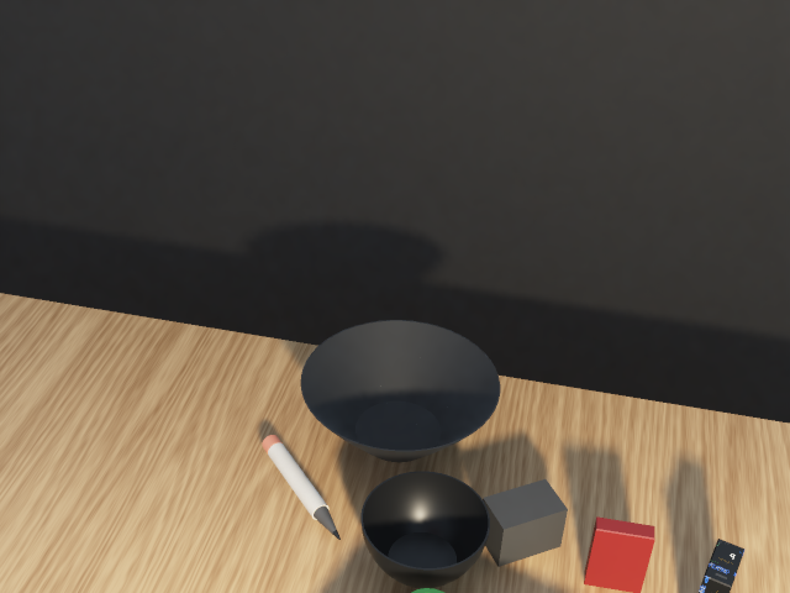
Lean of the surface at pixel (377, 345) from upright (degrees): 38
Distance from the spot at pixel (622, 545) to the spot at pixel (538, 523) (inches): 2.4
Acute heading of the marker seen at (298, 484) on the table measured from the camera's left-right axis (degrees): 59
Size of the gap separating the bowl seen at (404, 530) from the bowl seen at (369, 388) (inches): 0.5
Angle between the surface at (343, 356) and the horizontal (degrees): 52
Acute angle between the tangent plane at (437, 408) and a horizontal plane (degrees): 48
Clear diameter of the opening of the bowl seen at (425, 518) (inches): 3.4
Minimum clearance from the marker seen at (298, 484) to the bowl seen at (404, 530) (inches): 1.1
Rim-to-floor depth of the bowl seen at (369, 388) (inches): 2.1
